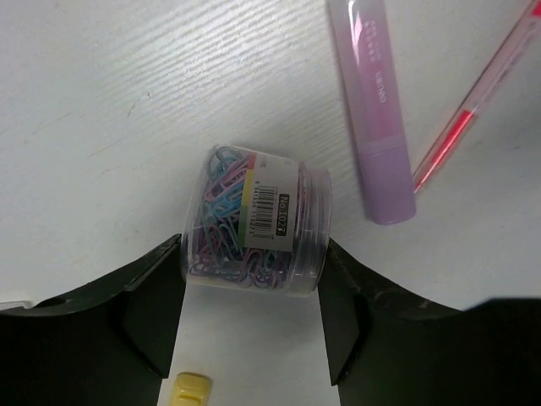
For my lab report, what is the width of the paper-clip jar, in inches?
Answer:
2.2
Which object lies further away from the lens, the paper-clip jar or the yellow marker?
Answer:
yellow marker
